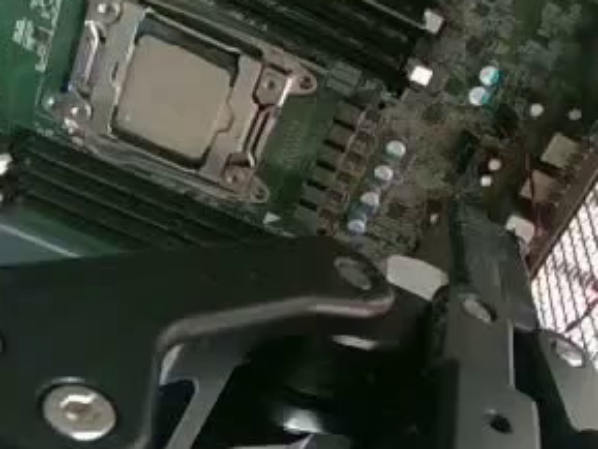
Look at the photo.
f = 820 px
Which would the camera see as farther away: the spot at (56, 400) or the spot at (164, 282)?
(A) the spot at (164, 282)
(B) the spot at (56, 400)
A
